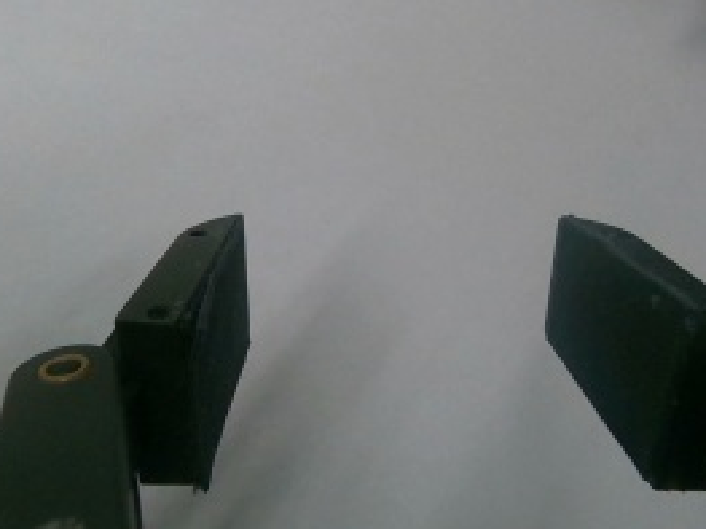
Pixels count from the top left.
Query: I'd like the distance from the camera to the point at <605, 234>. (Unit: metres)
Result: 0.091 metres
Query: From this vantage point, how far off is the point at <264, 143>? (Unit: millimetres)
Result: 174 millimetres
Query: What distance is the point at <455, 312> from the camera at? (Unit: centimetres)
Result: 16.0 centimetres
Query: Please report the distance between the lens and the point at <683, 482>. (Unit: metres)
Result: 0.075 metres
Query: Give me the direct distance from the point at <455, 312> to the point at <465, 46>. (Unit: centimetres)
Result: 11.1 centimetres
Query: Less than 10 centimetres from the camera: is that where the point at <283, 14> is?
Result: No
